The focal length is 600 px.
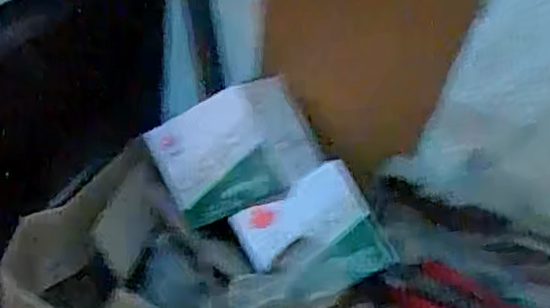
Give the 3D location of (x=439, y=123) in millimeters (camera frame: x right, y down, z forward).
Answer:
(334, -62, 1248)

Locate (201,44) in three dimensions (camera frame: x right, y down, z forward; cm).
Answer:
(-14.1, -20.8, 113.6)

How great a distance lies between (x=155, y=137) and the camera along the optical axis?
3.692 ft

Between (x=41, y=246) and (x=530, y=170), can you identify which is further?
(x=530, y=170)

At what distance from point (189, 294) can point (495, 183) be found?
67.7cm

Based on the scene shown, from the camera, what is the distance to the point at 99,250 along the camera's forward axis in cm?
104.0

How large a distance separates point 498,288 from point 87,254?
0.823 metres

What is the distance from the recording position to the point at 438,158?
4.181 ft

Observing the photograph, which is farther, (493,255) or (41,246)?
(493,255)

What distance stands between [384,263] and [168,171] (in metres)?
0.448

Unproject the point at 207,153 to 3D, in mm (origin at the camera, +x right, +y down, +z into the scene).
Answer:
(-127, -1, 1117)

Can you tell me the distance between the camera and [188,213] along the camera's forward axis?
113.4 centimetres

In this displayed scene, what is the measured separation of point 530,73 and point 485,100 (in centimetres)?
9.6

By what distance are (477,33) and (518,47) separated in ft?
0.253

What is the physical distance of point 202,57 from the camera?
1.159 metres

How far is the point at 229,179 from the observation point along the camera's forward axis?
109.2 cm

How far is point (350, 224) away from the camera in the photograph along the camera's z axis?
3.633 ft

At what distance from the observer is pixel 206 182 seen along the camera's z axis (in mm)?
1115

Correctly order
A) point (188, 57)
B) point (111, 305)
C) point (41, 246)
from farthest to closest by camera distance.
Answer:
point (188, 57) → point (111, 305) → point (41, 246)

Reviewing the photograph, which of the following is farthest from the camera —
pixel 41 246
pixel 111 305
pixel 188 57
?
pixel 188 57

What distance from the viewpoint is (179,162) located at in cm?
113.1

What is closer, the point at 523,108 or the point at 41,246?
the point at 41,246

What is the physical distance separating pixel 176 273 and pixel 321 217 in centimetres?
29.7
